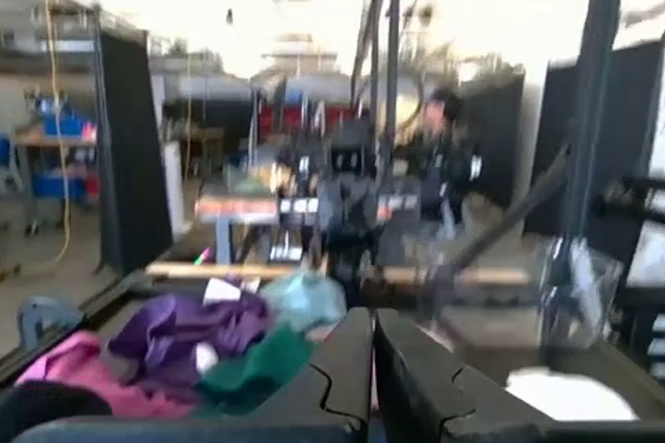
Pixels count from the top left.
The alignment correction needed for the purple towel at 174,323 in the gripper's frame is 19.0 cm left and 18.8 cm down.
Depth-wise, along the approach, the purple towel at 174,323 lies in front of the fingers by 34.1 cm.
